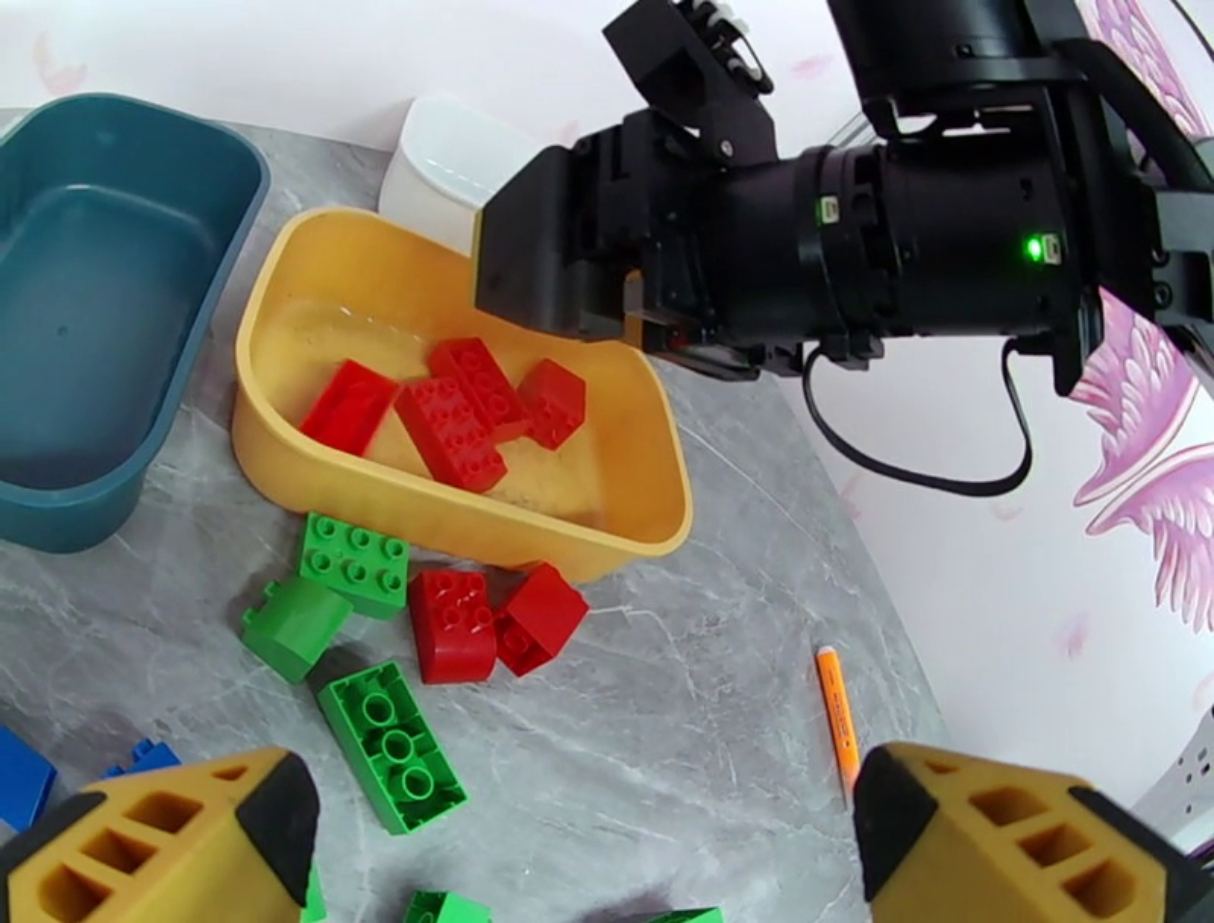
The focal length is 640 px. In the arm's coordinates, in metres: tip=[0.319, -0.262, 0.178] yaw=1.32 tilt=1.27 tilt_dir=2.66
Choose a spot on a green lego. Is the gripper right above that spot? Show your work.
Green lego: pixel (352, 567)
Spot straight below the gripper: (319, 844)
Offset right in the picture ≈ -0.011 m (as if seen from straight overhead; perspective puts the point's pixel right of the landing spot)
Offset up in the picture ≈ 0.113 m
Picture right, in the arm's axes = (cos(yaw), sin(yaw)) = (cos(1.32), sin(1.32)) = (0.248, 0.969)
Picture up, in the arm's axes = (-sin(yaw), cos(yaw)) = (-0.969, 0.248)
Move = offset right × picture right + offset up × picture up = -0.011 × (0.248, 0.969) + 0.113 × (-0.969, 0.248) = (-0.112, 0.017) m
New position = tip + move = (0.319, -0.262) + (-0.112, 0.017) = (0.207, -0.245) m
Length of the move = √((-0.112)² + 0.017²) = 0.113 m
Lined up (within 0.02 m)? 0.113 ≥ 0.02, so no
